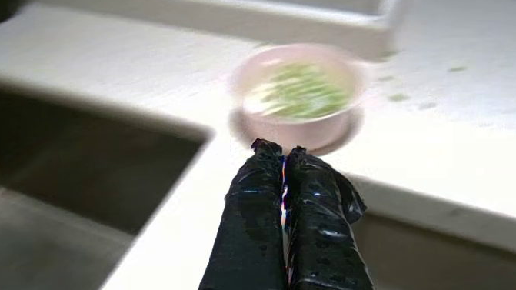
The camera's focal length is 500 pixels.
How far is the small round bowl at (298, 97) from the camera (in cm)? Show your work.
True size ≈ 11.3 cm
Endpoints: (236, 102), (363, 92)
Size in pixels = √((363 - 236)² + (102 - 92)²) = 127 px
Distance = focal length · true size / size in pixels = 500 · 11.3 / 127 = 44.5 cm
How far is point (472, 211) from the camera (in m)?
0.401
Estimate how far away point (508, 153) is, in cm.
43.3
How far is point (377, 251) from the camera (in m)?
0.483
